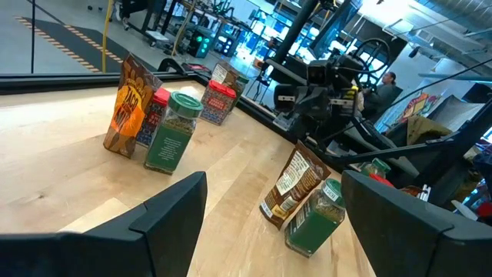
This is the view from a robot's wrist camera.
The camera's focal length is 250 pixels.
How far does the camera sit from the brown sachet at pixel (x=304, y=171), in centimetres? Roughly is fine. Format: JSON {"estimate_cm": 34}
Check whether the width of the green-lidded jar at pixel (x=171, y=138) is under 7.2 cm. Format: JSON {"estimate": true}
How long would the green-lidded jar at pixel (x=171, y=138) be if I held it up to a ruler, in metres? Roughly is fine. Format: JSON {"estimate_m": 0.11}
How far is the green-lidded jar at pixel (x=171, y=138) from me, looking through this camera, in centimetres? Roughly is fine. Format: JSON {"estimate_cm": 32}
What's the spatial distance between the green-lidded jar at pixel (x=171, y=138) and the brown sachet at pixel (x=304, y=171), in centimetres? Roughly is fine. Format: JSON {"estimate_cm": 18}
